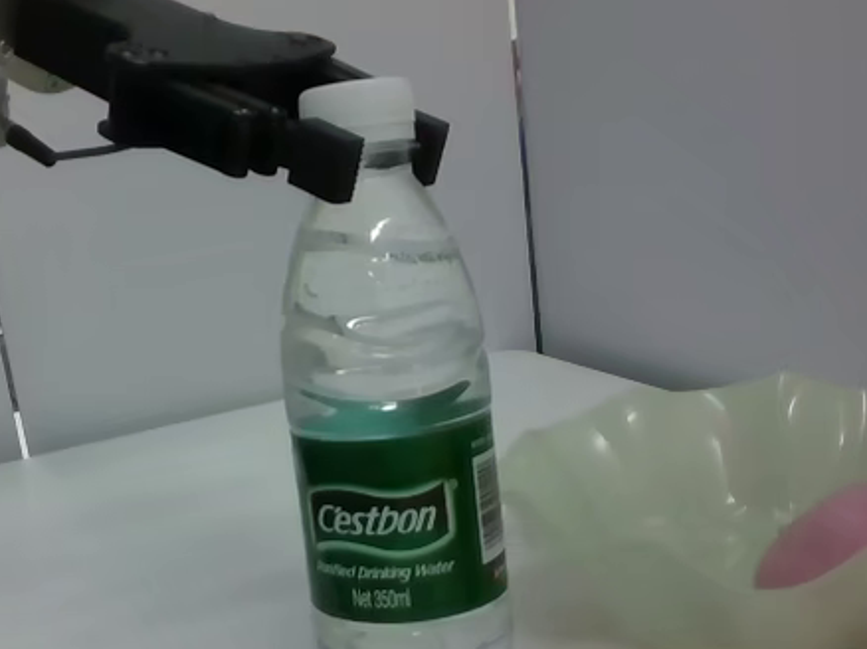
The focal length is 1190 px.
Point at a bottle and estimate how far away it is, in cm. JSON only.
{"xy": [386, 376], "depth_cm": 34.2}
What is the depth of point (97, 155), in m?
0.818
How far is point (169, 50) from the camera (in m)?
0.355
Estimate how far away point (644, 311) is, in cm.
80.9
